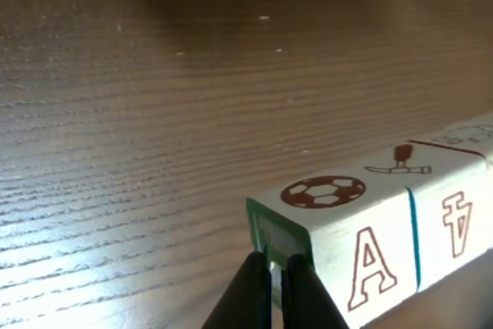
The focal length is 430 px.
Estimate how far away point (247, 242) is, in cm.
22.5
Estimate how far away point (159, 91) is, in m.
0.18
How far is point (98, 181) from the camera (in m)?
0.17
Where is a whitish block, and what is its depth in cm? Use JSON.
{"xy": [394, 217], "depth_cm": 10.0}
